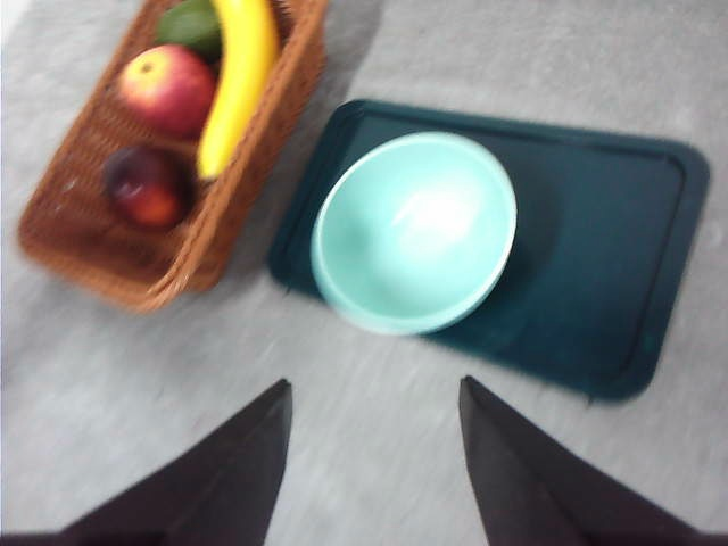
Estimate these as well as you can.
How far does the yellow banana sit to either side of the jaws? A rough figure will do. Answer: The sideways correction needed to align the end effector with the yellow banana is 10 cm left.
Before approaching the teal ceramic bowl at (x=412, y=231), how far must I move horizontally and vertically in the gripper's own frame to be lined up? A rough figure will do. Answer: The sideways and vertical offset from the gripper's axis to the teal ceramic bowl at (x=412, y=231) is 3 cm right and 3 cm down.
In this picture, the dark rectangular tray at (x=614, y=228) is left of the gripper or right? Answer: Relative to the end effector, the dark rectangular tray falls on the right.
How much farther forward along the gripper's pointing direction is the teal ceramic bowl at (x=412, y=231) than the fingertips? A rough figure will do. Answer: Along where the gripper points, the separation between its tips and the teal ceramic bowl is 24 cm.
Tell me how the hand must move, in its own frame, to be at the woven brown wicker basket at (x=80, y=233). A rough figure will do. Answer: Using the gripper's own axes, the move from the fingertips to the woven brown wicker basket at (x=80, y=233) is 26 cm left, 6 cm down and 33 cm forward.
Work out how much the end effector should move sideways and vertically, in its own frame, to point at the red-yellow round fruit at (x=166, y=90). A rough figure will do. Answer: To line the gripper up with the red-yellow round fruit at (x=166, y=90) in its own frame, it should move 17 cm left and 6 cm up.
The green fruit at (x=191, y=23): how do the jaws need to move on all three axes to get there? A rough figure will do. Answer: The hand-frame displacement from the fingertips to the green fruit at (x=191, y=23) is 16 cm left, 11 cm up and 39 cm forward.
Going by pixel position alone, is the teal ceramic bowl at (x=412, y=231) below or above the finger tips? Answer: In the picture, the teal ceramic bowl at (x=412, y=231) is above the finger tips.
